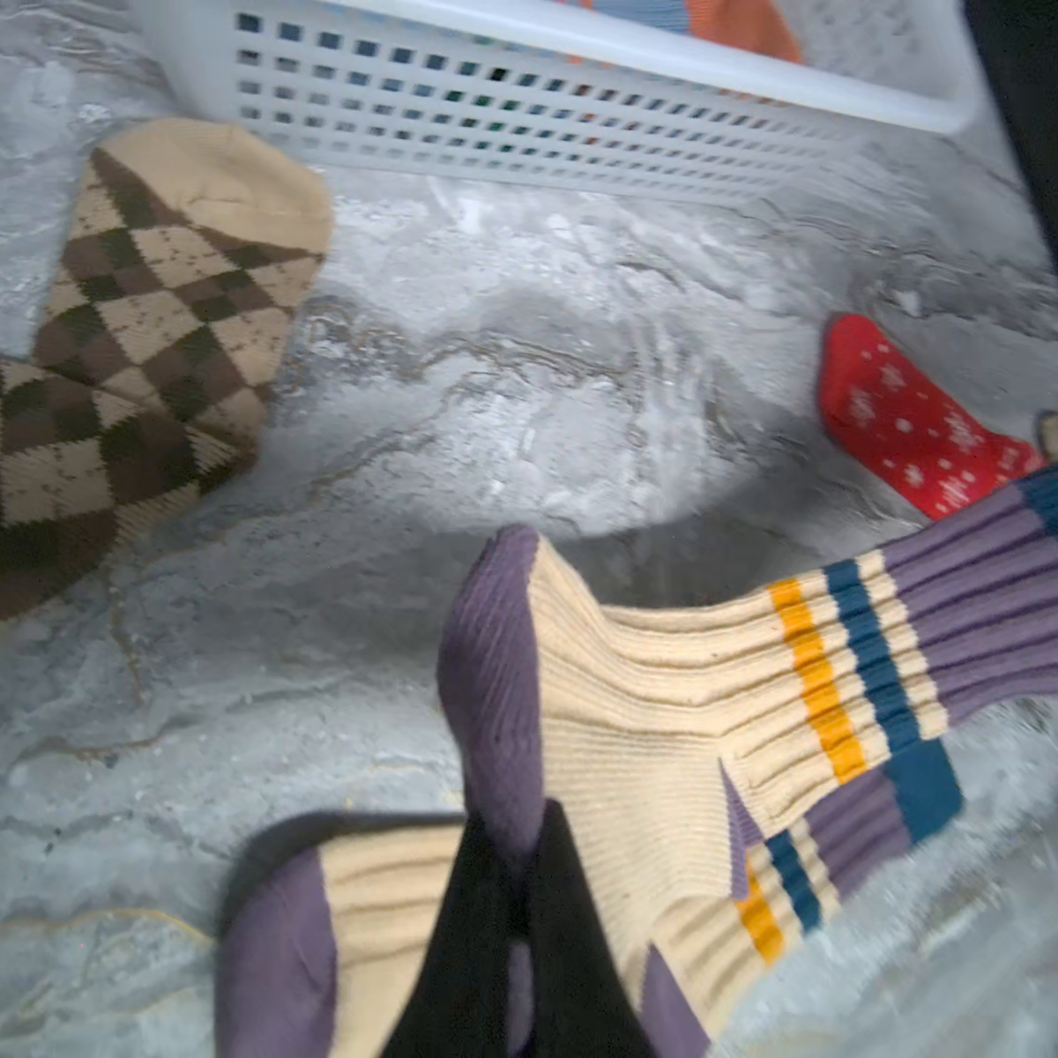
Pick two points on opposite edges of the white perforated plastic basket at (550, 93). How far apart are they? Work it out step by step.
Physical size ≈ 30.8 cm
Edge pixels: (181, 101), (978, 101)
Apparent size = 978 - 181 = 797 px
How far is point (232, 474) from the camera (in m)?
0.194
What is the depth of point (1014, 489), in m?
0.213
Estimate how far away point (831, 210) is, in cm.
37.2
